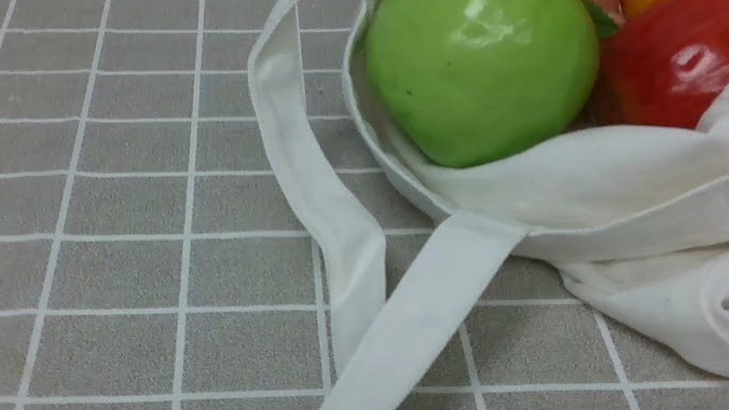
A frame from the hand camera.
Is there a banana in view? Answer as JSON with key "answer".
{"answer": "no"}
How far back from the lens is the point at 415,236 in centimeters?
36.0cm
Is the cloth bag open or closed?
Open
Report the depth value at the point at 422,156. In centimeters, please.
35.7cm
whether the point at 107,195 is farther from the viewer than the long strap at 411,314
Yes
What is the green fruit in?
The green fruit is in a white cloth bag.
